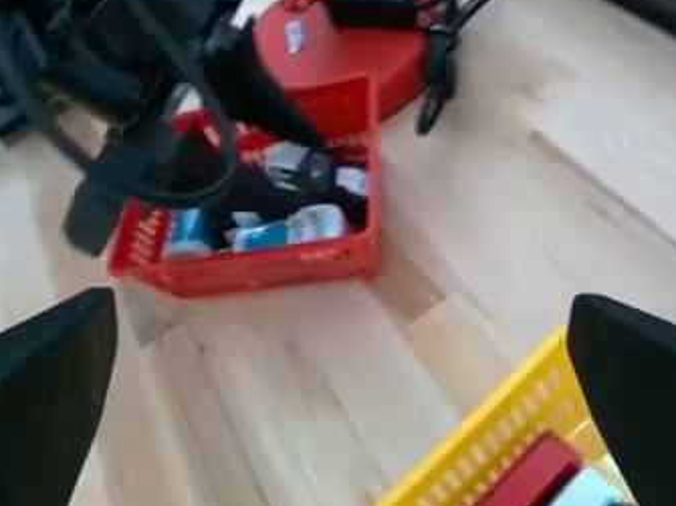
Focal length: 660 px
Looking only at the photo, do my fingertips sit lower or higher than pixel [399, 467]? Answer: higher
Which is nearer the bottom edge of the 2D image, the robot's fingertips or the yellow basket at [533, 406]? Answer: the yellow basket at [533, 406]
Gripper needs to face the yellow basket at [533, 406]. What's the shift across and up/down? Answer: right: 8.5 cm, down: 10.4 cm
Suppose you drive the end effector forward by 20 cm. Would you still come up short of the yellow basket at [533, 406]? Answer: no
